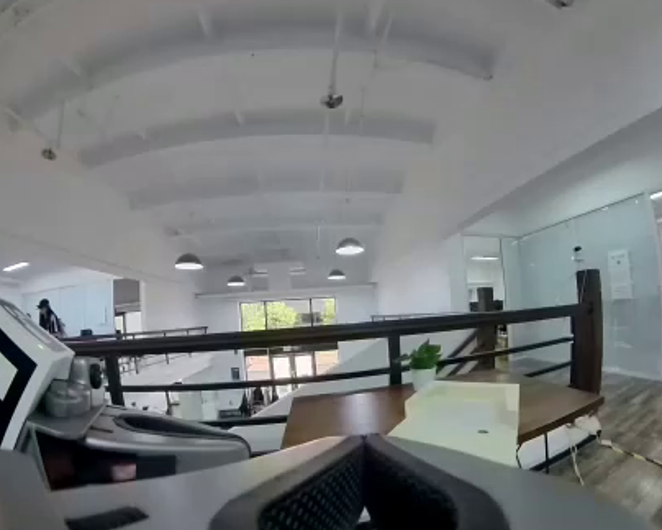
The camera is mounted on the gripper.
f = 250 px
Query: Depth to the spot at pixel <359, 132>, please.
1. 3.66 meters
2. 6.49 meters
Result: 1
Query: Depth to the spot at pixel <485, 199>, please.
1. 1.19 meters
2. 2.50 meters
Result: 2
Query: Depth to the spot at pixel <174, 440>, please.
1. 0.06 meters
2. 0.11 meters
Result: 2
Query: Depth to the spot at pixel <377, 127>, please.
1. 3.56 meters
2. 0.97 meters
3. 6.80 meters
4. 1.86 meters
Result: 1
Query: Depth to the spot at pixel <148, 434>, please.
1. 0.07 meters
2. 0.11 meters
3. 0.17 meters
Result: 2
